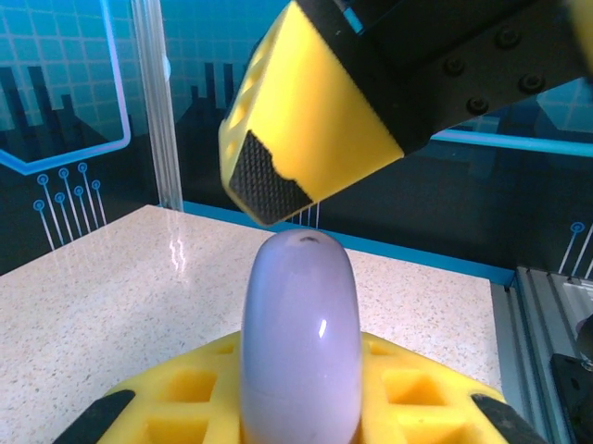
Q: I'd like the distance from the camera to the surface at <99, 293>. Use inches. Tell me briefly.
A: The surface at <99, 293> is at a depth of 20.4 in.
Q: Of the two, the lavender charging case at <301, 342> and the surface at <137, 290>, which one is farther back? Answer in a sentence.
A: Between the surface at <137, 290> and the lavender charging case at <301, 342>, the one that lies farther from the camera is the surface at <137, 290>.
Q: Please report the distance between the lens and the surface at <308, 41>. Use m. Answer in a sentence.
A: The distance between the lens and the surface at <308, 41> is 0.097 m.
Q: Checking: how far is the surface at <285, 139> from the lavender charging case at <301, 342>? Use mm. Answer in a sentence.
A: As the crow flies, the surface at <285, 139> to the lavender charging case at <301, 342> is 52 mm.
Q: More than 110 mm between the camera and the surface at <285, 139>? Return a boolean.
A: false
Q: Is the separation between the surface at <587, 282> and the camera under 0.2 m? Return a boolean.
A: false
